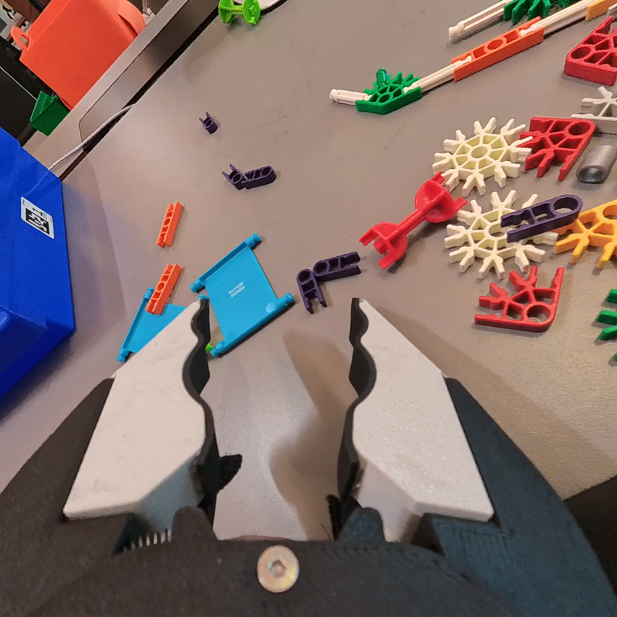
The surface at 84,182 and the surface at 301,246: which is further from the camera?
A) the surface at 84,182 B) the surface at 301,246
A)
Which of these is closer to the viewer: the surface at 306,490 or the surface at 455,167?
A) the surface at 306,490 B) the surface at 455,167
A)
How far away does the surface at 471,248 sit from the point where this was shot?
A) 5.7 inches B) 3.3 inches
A)
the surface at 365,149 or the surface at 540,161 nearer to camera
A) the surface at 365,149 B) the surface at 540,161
B)
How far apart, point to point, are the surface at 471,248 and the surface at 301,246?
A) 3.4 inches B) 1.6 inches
A)
